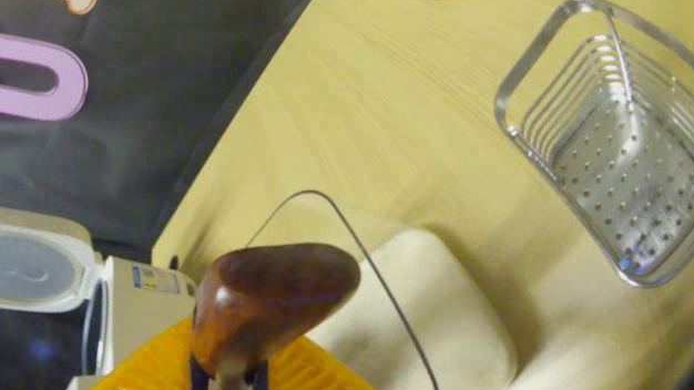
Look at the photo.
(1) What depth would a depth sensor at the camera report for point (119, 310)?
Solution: 30.2 centimetres
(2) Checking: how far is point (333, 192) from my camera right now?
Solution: 37.4 centimetres
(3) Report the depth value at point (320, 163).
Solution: 40.5 centimetres
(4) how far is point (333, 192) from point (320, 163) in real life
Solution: 5.0 centimetres
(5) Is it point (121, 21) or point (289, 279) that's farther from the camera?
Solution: point (121, 21)
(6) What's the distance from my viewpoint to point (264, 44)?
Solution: 66.0 centimetres
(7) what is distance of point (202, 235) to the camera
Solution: 59.5 centimetres
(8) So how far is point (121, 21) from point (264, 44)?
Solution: 29.7 centimetres
